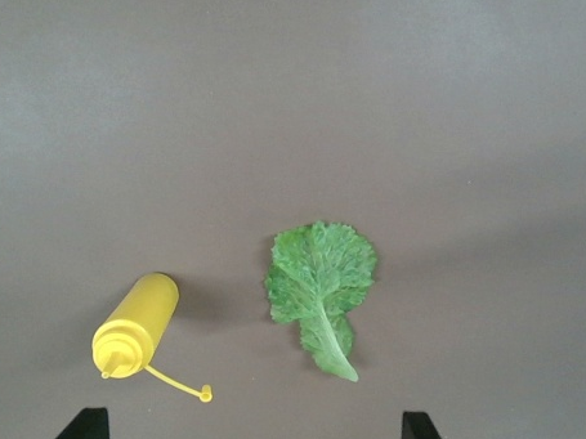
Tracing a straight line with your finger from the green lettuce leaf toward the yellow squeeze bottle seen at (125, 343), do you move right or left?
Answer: left
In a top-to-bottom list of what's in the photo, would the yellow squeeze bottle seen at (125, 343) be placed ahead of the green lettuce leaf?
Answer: no
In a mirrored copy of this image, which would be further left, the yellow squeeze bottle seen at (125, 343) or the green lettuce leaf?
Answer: the green lettuce leaf
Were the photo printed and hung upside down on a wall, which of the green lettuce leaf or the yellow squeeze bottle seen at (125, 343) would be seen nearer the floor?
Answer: the green lettuce leaf
